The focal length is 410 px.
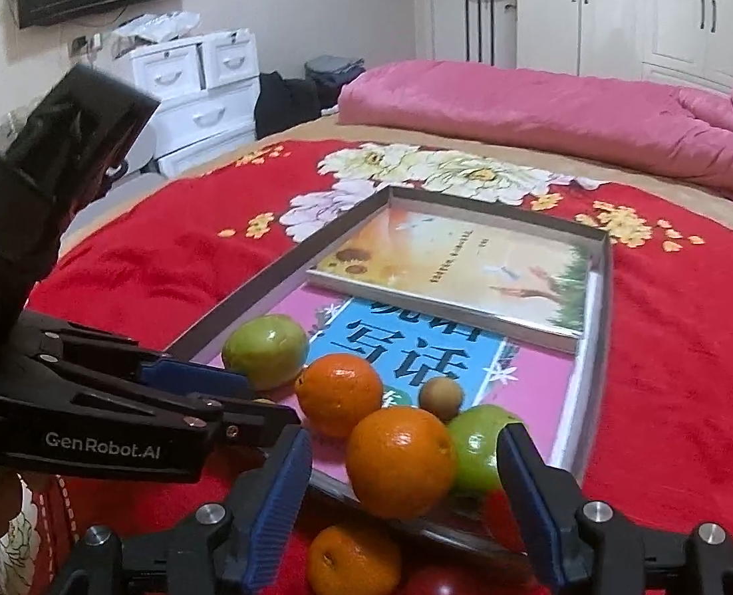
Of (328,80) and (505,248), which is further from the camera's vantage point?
(328,80)

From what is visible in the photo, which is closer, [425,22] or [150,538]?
[150,538]

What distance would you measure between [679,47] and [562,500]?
2.72 m

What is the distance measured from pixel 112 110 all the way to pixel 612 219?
1.426 feet

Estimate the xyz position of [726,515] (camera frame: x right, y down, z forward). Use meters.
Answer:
(0.179, 0.108, 0.122)

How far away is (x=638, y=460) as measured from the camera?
163 millimetres

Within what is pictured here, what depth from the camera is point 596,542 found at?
60mm

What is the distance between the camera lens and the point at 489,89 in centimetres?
71.2

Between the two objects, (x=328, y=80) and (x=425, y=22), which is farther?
(x=425, y=22)

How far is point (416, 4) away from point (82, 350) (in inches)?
143.92

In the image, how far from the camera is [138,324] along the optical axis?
305 mm

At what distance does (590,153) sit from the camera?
0.59 meters

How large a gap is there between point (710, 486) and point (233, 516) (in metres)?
0.22

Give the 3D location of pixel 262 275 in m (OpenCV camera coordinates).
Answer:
(-0.075, -0.016, 0.287)

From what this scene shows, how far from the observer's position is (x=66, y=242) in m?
0.51

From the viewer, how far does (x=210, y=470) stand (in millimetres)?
191

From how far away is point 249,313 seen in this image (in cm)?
27.9
